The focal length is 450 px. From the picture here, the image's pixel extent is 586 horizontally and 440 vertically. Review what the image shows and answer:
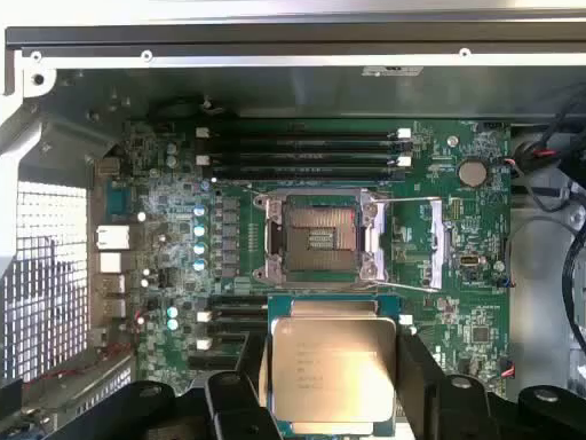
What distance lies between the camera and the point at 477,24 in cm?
18.8

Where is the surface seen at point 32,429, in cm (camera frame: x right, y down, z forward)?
(-13.2, 10.6, 22.7)

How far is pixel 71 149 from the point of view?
257 millimetres

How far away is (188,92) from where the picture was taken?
28.7cm

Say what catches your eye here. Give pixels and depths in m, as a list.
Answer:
- cpu cover (433,244): 0.339 m

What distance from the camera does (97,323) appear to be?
1.071ft

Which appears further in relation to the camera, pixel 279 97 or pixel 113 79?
pixel 279 97

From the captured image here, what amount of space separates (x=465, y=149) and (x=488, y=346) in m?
0.150

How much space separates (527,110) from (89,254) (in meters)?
0.322

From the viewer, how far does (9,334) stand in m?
0.221

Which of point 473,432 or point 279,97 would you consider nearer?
point 473,432

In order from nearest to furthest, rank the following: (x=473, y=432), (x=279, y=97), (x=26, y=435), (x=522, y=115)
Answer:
(x=473, y=432) → (x=26, y=435) → (x=279, y=97) → (x=522, y=115)

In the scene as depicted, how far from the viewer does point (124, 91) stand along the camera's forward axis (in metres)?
0.267

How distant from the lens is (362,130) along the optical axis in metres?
0.339

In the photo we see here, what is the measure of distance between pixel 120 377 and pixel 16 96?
0.209m

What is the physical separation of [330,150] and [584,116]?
0.186 meters

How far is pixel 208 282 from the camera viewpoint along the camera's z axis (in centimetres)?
34.7

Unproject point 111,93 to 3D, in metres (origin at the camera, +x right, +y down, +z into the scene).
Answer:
(-0.107, -0.075, 0.266)
